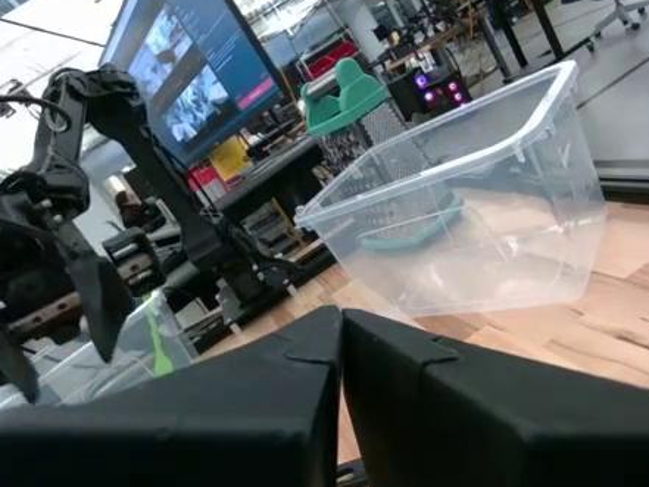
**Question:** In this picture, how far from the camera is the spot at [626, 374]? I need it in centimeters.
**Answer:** 30.7 centimeters

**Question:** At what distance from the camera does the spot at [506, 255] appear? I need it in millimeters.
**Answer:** 394 millimeters

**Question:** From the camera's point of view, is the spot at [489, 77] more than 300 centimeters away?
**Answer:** Yes

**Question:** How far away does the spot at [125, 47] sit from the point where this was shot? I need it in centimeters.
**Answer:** 133.0 centimeters

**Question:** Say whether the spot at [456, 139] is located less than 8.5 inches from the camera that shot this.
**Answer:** No

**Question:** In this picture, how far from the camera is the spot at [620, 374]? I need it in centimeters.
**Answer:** 30.8 centimeters

